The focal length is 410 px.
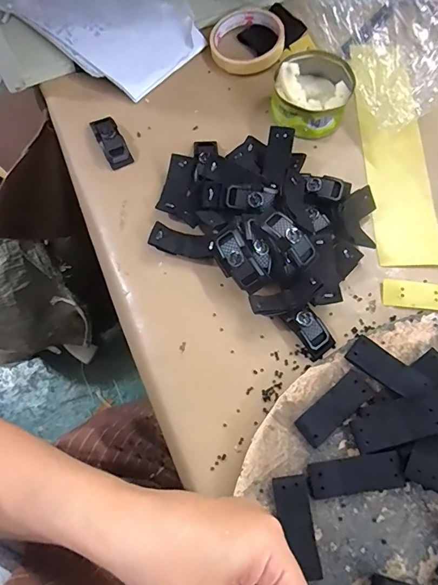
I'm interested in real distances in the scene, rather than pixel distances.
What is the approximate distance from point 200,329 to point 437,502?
0.228 meters

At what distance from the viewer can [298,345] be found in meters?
0.362

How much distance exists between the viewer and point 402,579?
11.25 inches

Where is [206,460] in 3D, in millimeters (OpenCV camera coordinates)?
(-10, 136, 328)

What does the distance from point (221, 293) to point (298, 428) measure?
5.36 inches

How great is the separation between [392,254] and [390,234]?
23 millimetres

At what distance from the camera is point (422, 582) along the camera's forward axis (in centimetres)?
28.6

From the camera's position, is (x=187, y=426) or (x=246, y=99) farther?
(x=246, y=99)

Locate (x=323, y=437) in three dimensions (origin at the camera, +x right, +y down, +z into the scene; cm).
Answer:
(8.1, 11.2, 31.5)

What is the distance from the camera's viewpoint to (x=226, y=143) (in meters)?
0.452

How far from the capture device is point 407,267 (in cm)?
39.1

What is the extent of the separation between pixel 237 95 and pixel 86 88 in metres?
0.175

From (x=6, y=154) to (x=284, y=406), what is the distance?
0.624 metres

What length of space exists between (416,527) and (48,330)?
775 mm

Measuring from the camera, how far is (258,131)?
0.461 m

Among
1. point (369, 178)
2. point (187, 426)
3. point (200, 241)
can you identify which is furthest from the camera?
point (369, 178)

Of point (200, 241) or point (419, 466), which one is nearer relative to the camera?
point (419, 466)

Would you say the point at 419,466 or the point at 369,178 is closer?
the point at 419,466

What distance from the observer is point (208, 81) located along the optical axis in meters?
0.484

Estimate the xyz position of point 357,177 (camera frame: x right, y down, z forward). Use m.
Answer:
(0.146, -0.121, 0.430)

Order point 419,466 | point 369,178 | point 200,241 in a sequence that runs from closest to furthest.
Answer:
point 419,466, point 200,241, point 369,178

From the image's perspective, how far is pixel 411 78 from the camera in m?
0.475

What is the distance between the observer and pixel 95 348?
1060mm
